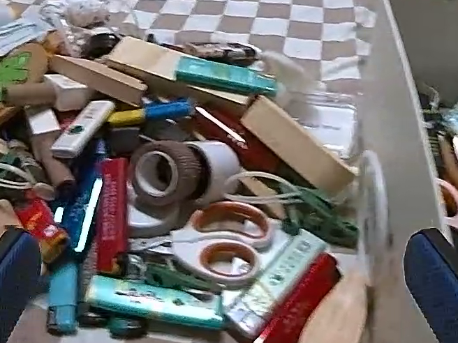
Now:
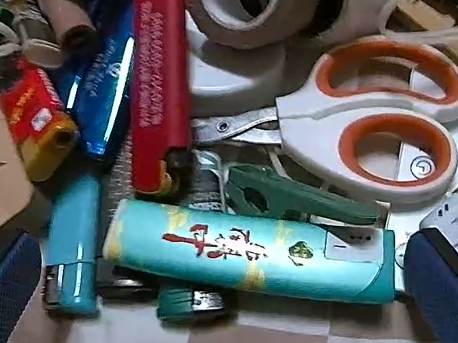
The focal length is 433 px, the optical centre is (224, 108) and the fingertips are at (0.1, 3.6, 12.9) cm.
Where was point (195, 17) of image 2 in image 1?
[133, 185]
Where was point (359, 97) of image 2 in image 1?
[212, 233]
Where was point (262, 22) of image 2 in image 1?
[166, 193]
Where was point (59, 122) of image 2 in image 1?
[61, 233]
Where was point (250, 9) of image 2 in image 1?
[162, 183]
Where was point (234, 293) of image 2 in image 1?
[146, 320]
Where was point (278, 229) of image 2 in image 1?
[168, 292]
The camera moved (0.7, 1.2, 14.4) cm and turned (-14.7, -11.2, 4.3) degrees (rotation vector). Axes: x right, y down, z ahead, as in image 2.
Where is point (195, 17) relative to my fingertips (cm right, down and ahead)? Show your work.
Same point in image 1: (133, 185)
Lens distortion: too large to triangulate
Estimated depth ≈ 14.7 cm
Right of the camera = (x - centre x) · depth / focal length = (195 - 224) · 14.7 / 433 = -1.0 cm
Down from the camera = (y - centre y) · depth / focal length = (17 - 108) · 14.7 / 433 = -3.1 cm
From the fingertips = (right, down, depth) - fingertips = (-1.0, -3.1, 14.7) - (0.1, 3.6, 12.9) = (-1.1, -6.7, 1.8) cm
Would the fingertips close on that exact spot? no
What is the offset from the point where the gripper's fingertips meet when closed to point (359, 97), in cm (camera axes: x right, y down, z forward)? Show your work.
Same point in image 1: (212, 233)
Lens distortion: small
With the camera's turn undone = (212, 233) rotated by (14.7, 11.2, -4.3) degrees = (302, 117)
Shift in x = 302 - 359 = -57 px
Pixels from centre = 302 - 224 = 78 px
Depth = (focal length · move right - pixels from centre · move ahead) / shift = (433 · 0.7 - 78 · 14.4) / (-57) = (303.1 - 1123.2) / (-57) = -820.1 / (-57) = 14.4 cm
Right of the camera = (x - centre x) · depth / focal length = (359 - 224) · 14.4 / 433 = 4.5 cm
Down from the camera = (y - centre y) · depth / focal length = (97 - 108) · 14.4 / 433 = -0.4 cm
From the fingertips = (right, down, depth) - fingertips = (4.5, -0.4, 14.4) - (0.1, 3.6, 12.9) = (4.4, -4.0, 1.5) cm
Would the fingertips close on that exact spot? no
